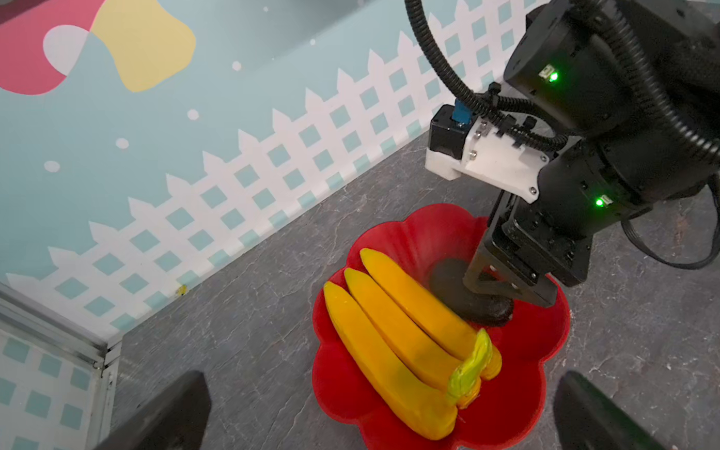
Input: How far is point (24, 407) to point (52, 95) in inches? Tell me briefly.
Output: About 15.0 in.
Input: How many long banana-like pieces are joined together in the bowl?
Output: There are three long banana-like pieces.
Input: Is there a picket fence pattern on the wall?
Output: Yes, a white picket fence pattern runs along the lower part of the wall.
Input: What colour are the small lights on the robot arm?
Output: Bright green
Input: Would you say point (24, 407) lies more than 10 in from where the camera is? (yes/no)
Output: Yes.
